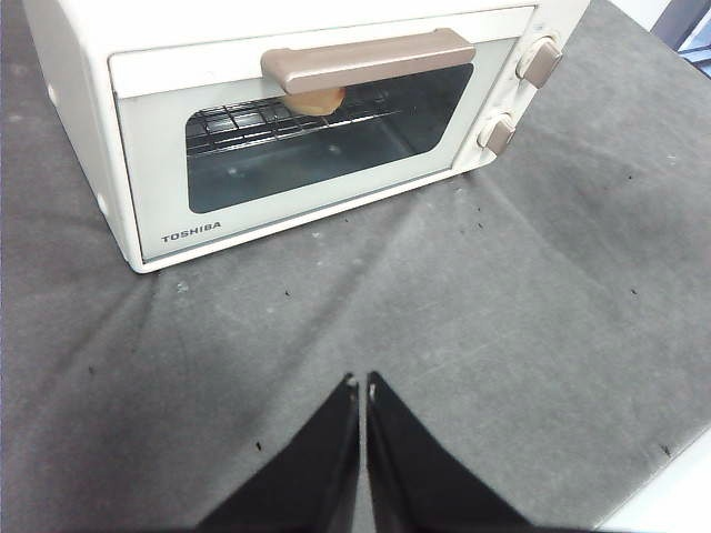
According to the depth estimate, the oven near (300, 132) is 479 millimetres from the camera.
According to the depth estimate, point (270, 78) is 283 millimetres from the camera.
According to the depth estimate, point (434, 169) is 490 millimetres from the camera.
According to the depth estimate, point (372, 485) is 109 millimetres from the camera.
